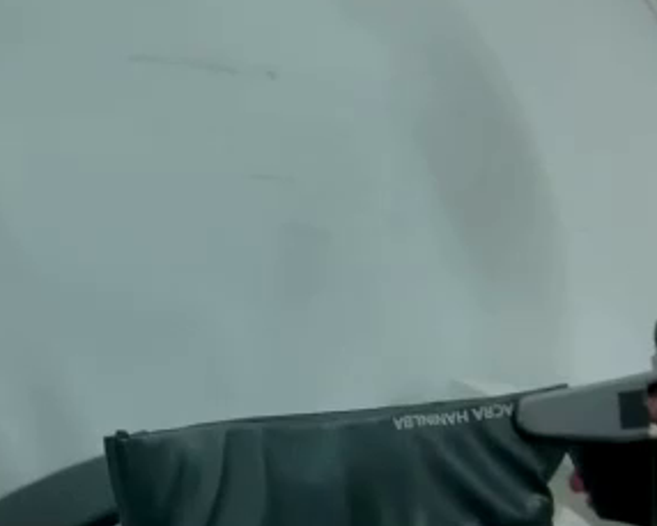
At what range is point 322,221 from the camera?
1.433 feet

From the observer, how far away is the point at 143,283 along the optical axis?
1.099ft

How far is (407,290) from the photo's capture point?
0.503 m

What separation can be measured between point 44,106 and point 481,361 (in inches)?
27.24

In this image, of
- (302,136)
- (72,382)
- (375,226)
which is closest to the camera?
(72,382)

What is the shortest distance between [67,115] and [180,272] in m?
0.208

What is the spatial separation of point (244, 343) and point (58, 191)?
267 millimetres

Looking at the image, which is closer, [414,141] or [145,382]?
[145,382]

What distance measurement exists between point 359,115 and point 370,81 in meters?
0.054

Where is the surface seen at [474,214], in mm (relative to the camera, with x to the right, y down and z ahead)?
(215, -75, 562)

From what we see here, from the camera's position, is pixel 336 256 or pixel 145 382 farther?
pixel 336 256

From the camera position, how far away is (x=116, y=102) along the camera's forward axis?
1.061ft

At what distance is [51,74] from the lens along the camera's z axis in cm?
29.0

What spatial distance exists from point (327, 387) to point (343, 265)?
0.155m

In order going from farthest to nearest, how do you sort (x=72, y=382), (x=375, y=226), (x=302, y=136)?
(x=375, y=226) > (x=302, y=136) > (x=72, y=382)

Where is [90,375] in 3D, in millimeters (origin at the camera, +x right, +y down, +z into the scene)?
(-253, 114, 303)

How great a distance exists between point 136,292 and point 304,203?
216 mm

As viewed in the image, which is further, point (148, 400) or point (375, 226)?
point (375, 226)

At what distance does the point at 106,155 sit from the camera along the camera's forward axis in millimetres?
318

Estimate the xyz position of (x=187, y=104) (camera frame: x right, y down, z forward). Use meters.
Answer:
(-0.134, -0.177, 0.360)

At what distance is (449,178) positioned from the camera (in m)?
0.534

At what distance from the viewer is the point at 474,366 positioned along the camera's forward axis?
58.4cm

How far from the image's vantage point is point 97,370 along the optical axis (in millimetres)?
307
